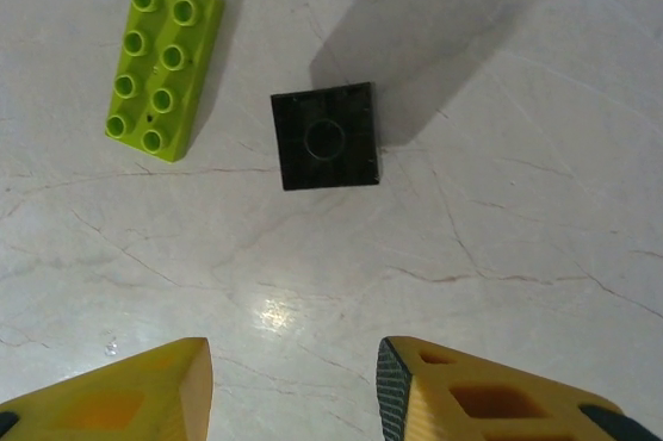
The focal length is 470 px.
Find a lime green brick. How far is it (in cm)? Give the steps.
Position in the image: (172, 24)
Opposite edges: (121, 58), (203, 79)
Span in the image = sqrt((203 - 121)^2 + (79 - 58)^2) = 85 px
Actual span: about 3.2 cm
Distance = focal length * actual span / span in the image = 470 * 3.2 / 85 = 17.7 cm
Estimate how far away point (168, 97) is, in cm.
17.4
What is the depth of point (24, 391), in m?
0.25
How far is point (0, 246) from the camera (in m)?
0.23
